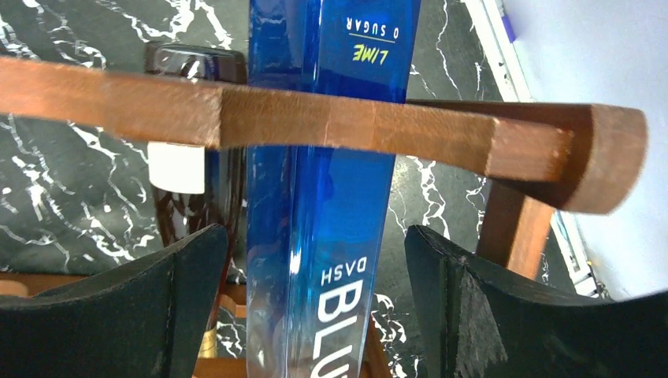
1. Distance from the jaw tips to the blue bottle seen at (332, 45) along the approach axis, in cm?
3.0 cm
